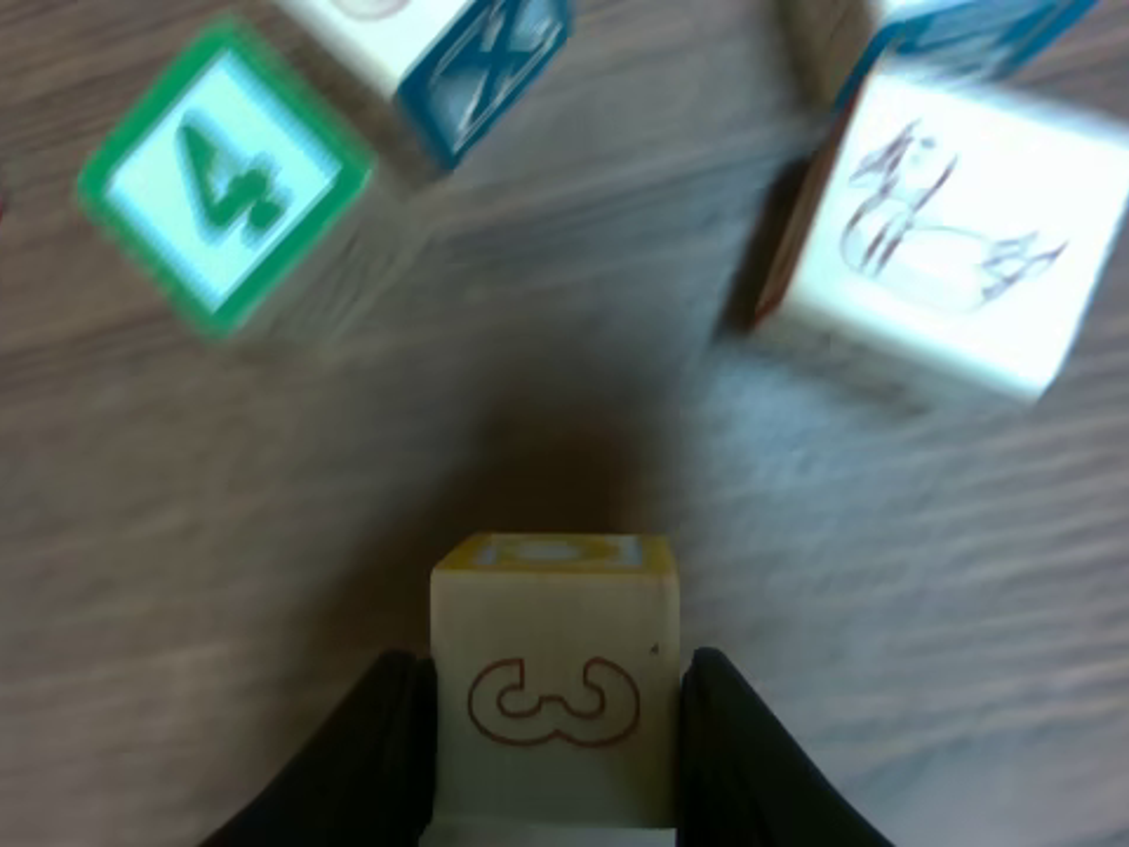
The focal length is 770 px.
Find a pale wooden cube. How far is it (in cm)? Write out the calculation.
Position in the image: (553, 603)
Edge pixels: (441, 681), (678, 681)
Size in the image = 678 − 441 = 237 px
Physical size ≈ 2.6 cm
Distance = focal length × physical size ÷ size in the image = 770 × 2.6 ÷ 237 = 8.4 cm
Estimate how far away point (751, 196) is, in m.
0.117
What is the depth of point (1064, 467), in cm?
11.1
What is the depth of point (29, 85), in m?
0.132
